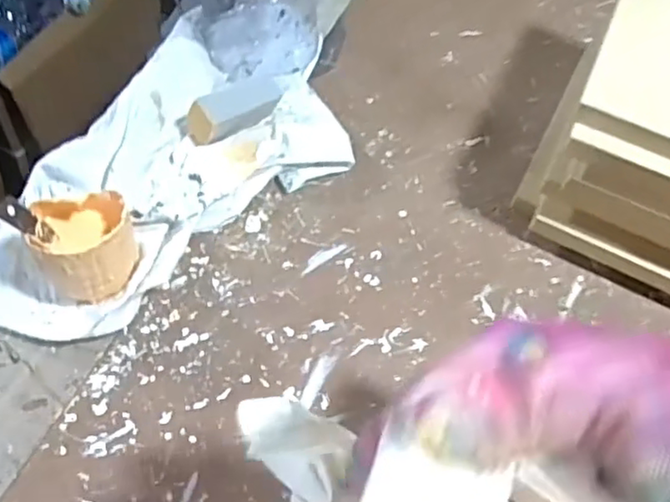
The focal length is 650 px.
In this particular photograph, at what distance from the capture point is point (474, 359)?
181 millimetres

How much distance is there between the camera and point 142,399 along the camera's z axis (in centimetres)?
38.1

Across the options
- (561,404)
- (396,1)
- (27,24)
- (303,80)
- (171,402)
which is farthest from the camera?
(27,24)

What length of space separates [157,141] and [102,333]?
15.4 cm

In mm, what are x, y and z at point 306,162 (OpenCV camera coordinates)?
(-21, -65, 478)

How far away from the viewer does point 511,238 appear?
489 mm

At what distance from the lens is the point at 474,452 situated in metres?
0.16

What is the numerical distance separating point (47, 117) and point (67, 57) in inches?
7.06

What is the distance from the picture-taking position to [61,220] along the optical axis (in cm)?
39.0

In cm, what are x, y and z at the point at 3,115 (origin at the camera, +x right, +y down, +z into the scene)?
(-61.4, -25.2, 116.8)

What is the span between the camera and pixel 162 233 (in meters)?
0.44

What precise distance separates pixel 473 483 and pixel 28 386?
0.30 m

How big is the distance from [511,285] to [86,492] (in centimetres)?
30.5

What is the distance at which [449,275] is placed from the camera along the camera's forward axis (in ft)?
1.52

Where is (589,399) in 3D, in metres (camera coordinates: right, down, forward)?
(0.061, 0.036, 0.160)

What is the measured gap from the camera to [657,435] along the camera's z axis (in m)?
0.16

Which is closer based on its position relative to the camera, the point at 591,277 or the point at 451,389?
the point at 451,389

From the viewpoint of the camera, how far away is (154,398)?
383 mm

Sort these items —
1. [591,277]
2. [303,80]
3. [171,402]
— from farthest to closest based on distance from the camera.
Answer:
1. [303,80]
2. [591,277]
3. [171,402]

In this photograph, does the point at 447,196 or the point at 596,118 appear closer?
the point at 596,118

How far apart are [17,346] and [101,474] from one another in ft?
0.33

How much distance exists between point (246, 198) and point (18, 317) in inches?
6.69

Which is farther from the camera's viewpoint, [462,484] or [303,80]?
[303,80]
